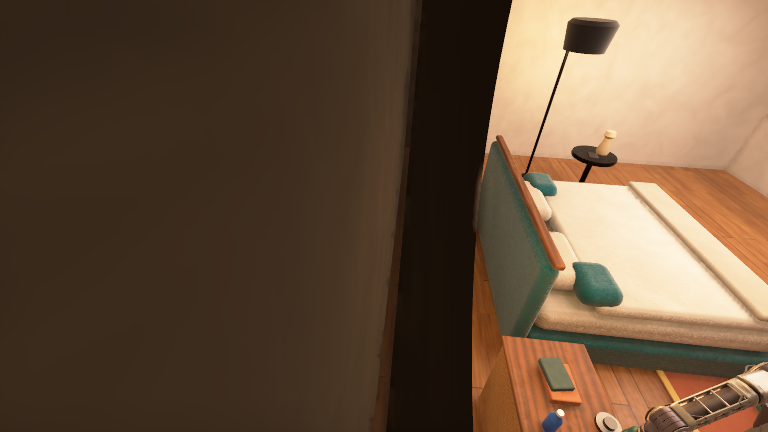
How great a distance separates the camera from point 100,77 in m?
0.098

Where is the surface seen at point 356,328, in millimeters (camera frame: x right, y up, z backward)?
(-70, -287, -820)

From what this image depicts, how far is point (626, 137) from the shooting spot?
5.734 metres

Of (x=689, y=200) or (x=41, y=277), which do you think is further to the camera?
(x=689, y=200)

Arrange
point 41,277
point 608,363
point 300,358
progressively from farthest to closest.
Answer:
1. point 608,363
2. point 300,358
3. point 41,277

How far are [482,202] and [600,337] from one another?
6.301 ft

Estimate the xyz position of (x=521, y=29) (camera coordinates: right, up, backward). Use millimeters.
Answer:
(2106, 2856, -4921)

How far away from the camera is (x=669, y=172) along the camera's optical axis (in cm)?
576.7

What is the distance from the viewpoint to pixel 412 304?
0.287 feet

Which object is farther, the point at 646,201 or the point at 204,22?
the point at 646,201

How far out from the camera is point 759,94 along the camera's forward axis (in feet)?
16.808

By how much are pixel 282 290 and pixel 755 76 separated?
25.694 feet

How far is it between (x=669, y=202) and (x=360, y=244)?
14.231 feet

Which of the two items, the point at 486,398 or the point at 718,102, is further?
the point at 718,102

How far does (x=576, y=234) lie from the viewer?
3197 millimetres

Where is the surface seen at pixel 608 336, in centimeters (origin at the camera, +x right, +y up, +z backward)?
(190.1, -102.0, -272.0)

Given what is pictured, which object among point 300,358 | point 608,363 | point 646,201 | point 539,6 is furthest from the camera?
point 539,6

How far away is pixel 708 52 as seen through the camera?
15.937 ft

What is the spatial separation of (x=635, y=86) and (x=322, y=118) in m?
6.724

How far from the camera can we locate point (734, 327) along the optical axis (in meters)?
2.474

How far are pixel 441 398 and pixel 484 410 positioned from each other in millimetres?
2839

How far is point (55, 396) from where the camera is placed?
0.093 metres

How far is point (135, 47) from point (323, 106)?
24.4 centimetres
